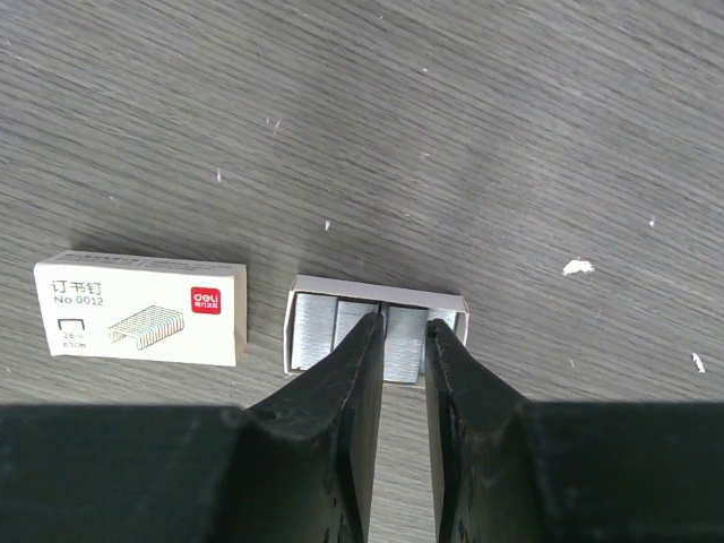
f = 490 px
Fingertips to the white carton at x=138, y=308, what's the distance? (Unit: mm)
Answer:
77mm
